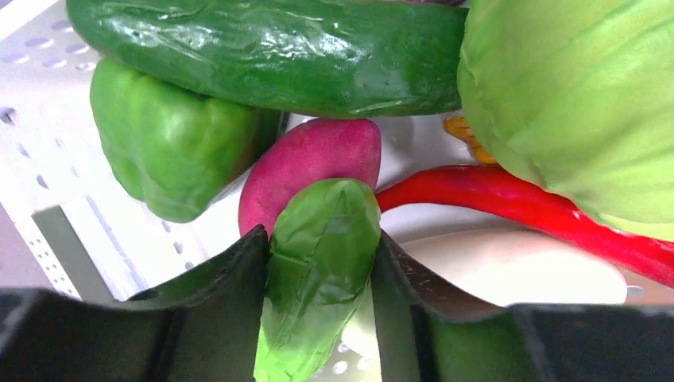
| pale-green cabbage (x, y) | <572, 103> |
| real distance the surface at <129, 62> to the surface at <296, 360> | 12.0 centimetres |
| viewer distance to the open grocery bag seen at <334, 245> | no open grocery bag in this image |
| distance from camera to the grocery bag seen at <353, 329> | not in this picture |
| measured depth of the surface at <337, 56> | 11.7 centimetres |
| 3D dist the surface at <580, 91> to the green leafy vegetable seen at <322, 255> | 8.0 centimetres |
